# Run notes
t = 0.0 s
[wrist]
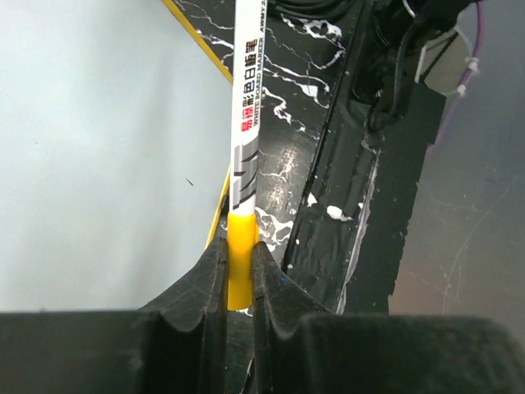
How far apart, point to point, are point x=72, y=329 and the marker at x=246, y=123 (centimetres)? About 10.2 centimeters.
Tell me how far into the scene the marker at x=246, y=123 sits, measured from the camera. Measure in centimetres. About 12.6 centimeters.
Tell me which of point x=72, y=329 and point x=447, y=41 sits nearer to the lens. Point x=72, y=329.
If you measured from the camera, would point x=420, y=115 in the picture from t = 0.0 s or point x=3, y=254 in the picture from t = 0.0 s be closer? Point x=3, y=254 in the picture from t = 0.0 s.
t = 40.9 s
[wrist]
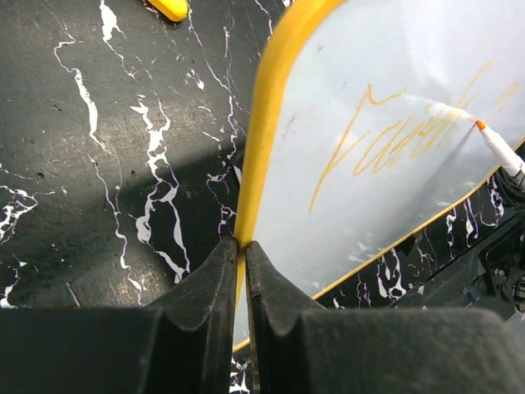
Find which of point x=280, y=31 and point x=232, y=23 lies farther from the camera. Point x=232, y=23.
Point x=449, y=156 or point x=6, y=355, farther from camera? Point x=449, y=156.
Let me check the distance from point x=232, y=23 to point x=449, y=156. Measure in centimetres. About 21.5 centimeters.
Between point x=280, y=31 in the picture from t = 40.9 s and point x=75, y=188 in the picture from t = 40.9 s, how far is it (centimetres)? About 22.5 centimeters.
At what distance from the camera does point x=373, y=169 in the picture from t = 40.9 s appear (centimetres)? About 17.0 centimeters.
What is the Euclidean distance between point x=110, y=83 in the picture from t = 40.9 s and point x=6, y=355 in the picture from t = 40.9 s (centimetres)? About 27.5 centimeters.
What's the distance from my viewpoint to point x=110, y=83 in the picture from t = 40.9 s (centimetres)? About 26.8 centimeters.
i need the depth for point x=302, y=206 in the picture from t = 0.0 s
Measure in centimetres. About 38.1 centimeters.
